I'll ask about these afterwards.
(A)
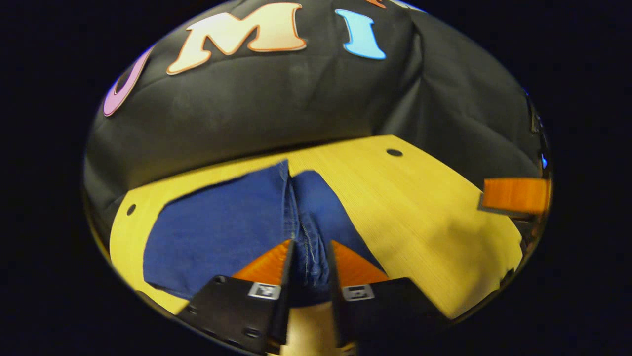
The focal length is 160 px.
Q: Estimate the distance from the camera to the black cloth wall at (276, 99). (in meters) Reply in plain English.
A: Estimated at 0.301 m.
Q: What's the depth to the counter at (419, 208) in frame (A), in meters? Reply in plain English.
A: About 0.240 m.
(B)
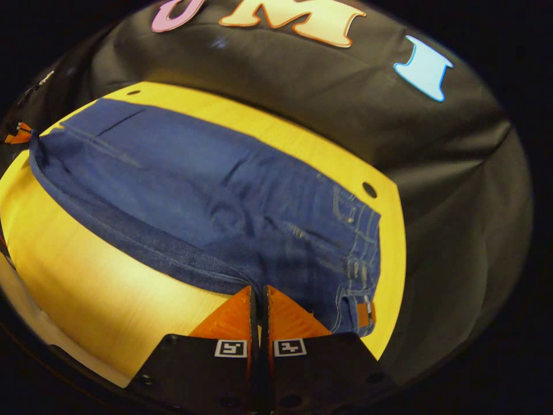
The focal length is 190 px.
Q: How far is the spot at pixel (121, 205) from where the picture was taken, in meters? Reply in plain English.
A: About 0.189 m from the camera.
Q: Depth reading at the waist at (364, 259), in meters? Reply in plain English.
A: Depth: 0.314 m.
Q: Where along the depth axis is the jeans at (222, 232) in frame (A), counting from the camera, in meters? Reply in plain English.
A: Maybe 0.166 m.
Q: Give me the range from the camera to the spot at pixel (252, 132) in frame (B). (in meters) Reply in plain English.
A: The spot at pixel (252, 132) in frame (B) sits about 0.409 m away.
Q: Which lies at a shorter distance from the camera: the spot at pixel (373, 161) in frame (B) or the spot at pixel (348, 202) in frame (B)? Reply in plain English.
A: The nearer one is the spot at pixel (348, 202) in frame (B).
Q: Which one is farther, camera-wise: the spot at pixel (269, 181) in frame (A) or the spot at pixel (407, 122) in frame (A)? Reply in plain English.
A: The spot at pixel (407, 122) in frame (A) lies farther out.
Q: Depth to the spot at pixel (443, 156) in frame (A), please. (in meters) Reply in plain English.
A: Roughly 0.440 m from the viewpoint.
